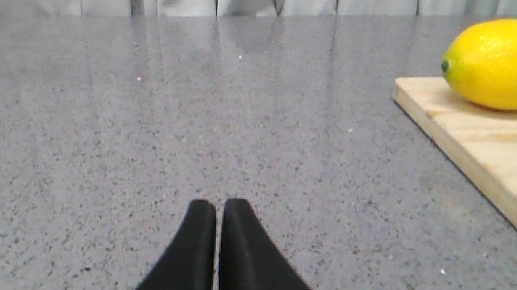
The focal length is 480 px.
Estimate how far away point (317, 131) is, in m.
0.367
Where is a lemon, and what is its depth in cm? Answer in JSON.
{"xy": [487, 62], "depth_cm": 32.9}
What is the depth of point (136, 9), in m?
0.735
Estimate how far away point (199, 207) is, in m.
0.107
